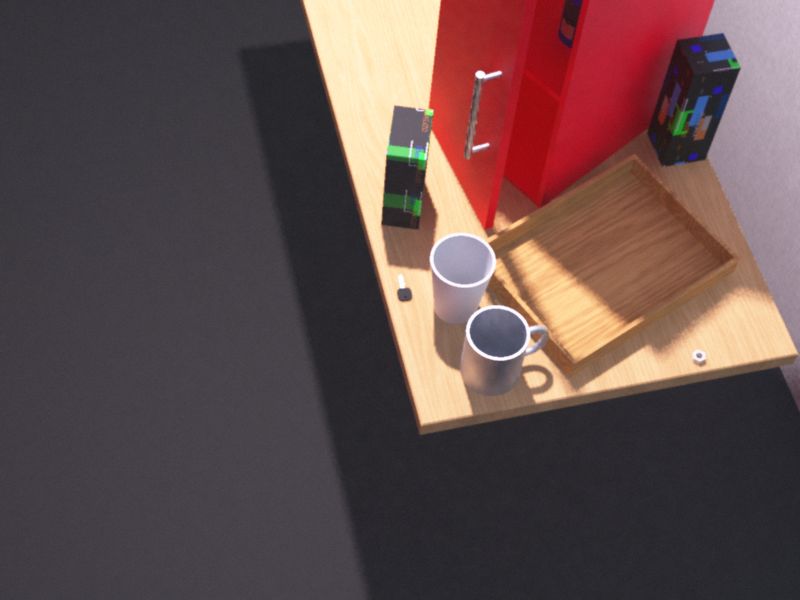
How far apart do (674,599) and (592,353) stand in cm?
81.7

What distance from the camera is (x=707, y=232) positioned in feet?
6.453

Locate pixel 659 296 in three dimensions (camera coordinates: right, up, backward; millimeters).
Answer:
(370, 5, -1938)

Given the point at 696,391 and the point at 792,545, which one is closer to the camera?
the point at 792,545

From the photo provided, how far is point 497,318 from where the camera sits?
182.2cm

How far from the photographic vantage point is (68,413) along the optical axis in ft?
8.548

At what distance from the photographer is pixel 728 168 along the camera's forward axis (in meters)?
2.832

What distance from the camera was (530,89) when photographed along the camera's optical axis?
213.0 cm

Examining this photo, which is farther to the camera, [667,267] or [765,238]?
[765,238]

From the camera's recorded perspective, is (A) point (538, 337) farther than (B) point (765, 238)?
No

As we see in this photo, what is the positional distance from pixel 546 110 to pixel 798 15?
0.626 metres

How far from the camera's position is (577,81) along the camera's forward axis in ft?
5.897

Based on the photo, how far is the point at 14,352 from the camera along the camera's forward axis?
2672 mm

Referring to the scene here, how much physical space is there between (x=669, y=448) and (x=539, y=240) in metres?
0.821

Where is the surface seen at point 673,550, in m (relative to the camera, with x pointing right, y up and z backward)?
(0.508, -0.465, -2.521)

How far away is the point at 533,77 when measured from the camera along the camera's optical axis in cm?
184.0

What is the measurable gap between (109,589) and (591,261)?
3.542 ft
